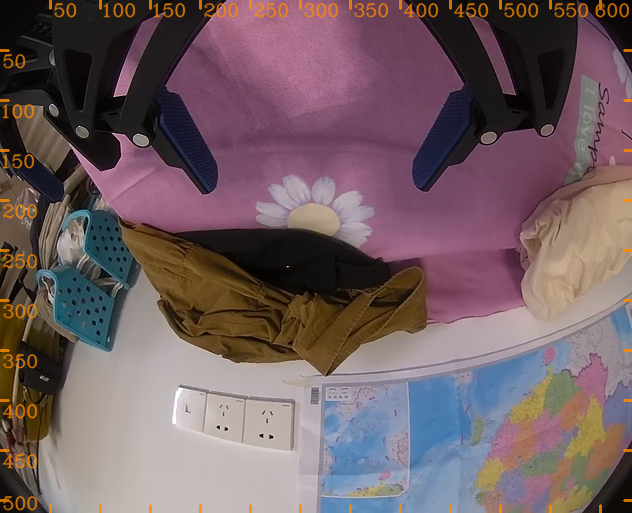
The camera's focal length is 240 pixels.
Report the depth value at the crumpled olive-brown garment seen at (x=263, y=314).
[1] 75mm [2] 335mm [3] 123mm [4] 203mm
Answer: 2
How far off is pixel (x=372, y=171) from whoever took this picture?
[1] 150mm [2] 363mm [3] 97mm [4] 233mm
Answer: 4
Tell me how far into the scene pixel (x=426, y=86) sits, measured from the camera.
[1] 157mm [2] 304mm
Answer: 1
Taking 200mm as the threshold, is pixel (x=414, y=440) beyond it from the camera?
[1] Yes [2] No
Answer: 1
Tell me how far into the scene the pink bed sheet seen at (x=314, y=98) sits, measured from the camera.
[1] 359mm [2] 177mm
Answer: 2
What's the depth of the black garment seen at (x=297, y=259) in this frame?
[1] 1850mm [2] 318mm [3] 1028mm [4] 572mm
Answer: 2
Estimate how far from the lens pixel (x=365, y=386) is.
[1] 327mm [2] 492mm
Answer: 1
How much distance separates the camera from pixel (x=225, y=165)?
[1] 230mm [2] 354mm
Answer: 1
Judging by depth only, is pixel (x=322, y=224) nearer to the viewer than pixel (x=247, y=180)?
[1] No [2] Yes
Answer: 1
